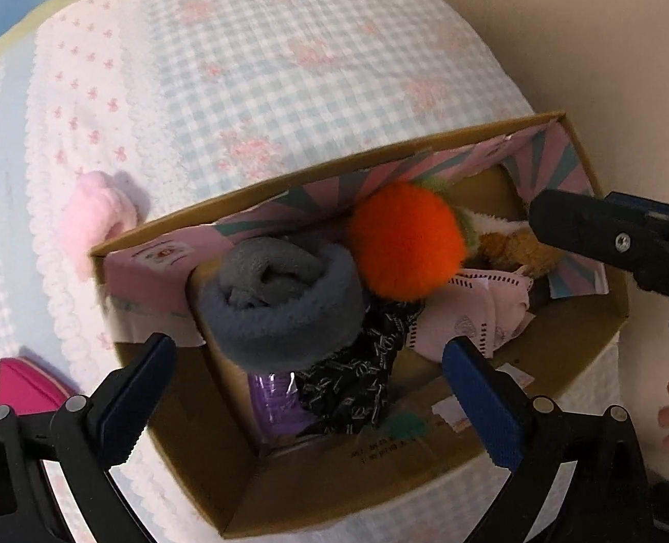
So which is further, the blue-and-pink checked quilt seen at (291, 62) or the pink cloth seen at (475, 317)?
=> The blue-and-pink checked quilt.
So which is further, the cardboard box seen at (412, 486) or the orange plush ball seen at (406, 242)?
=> The orange plush ball.
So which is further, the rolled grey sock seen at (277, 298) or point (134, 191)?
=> Point (134, 191).
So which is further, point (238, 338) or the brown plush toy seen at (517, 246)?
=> The brown plush toy seen at (517, 246).
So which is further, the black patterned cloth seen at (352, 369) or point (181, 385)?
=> The black patterned cloth seen at (352, 369).
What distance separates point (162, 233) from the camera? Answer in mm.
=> 126 millimetres.
